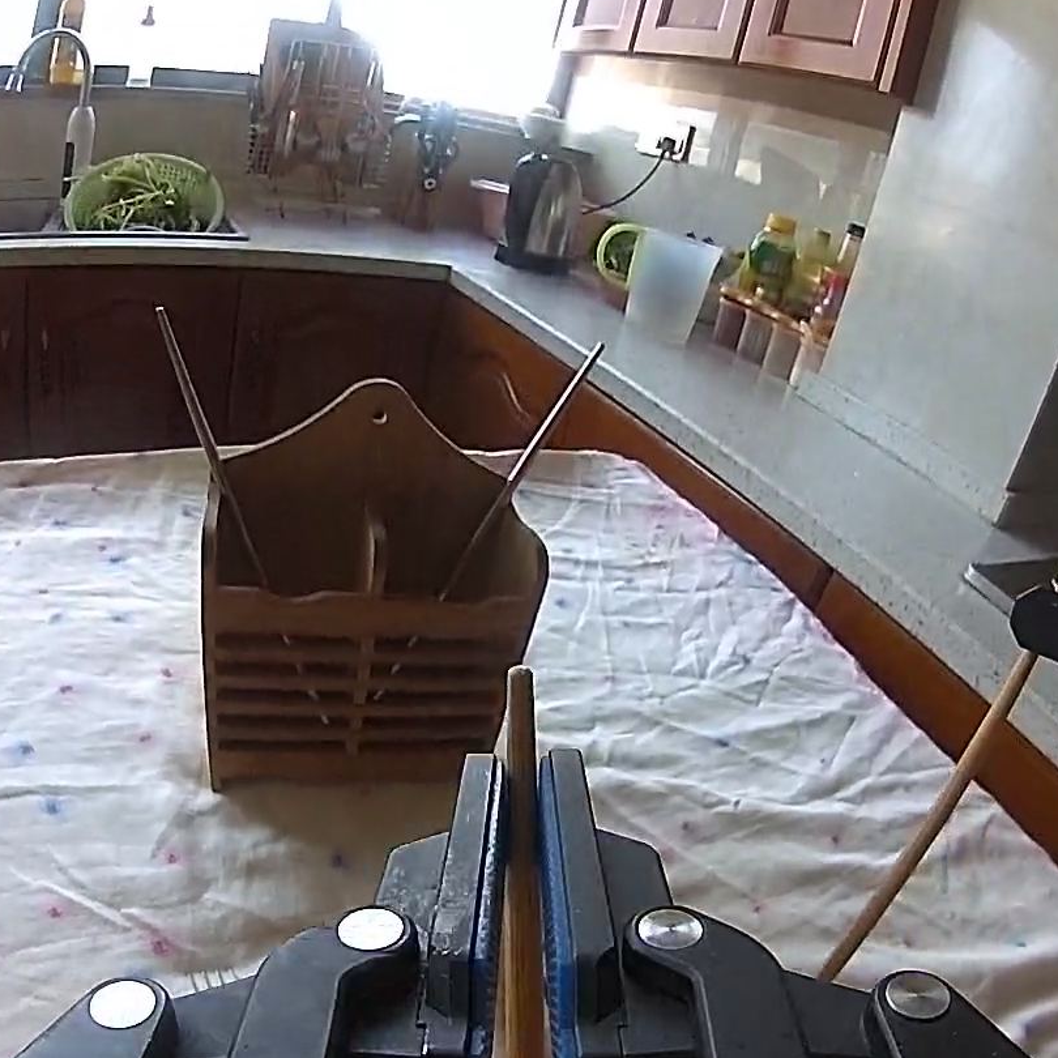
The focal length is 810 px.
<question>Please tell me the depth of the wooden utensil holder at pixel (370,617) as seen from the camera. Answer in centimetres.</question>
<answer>33.4 centimetres</answer>
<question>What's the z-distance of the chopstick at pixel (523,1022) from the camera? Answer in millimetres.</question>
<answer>109 millimetres</answer>
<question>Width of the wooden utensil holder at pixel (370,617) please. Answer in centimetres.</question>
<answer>14.6 centimetres</answer>
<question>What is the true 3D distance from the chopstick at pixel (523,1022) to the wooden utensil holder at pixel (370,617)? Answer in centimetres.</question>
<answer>23.9 centimetres</answer>
